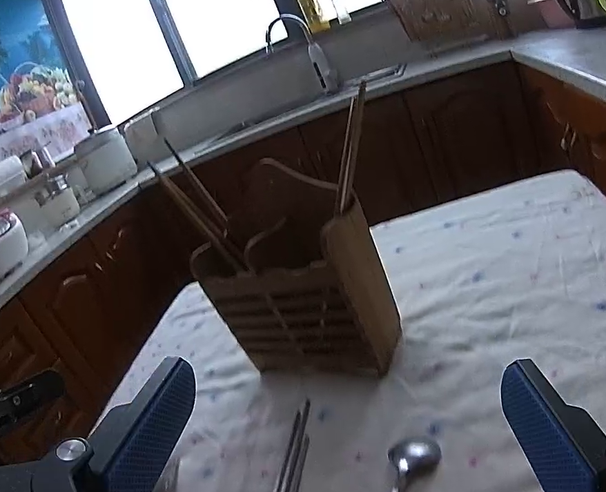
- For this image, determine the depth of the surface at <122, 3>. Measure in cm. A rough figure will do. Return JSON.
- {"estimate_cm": 173}
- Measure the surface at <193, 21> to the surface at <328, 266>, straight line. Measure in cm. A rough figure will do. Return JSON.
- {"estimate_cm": 187}
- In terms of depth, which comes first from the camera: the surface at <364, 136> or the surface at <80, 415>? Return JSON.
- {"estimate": "surface at <80, 415>"}
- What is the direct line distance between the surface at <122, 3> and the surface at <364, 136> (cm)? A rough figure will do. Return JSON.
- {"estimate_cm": 150}
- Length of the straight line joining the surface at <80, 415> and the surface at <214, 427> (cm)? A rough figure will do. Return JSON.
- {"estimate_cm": 90}
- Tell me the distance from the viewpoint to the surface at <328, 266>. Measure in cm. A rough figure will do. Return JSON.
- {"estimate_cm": 28}
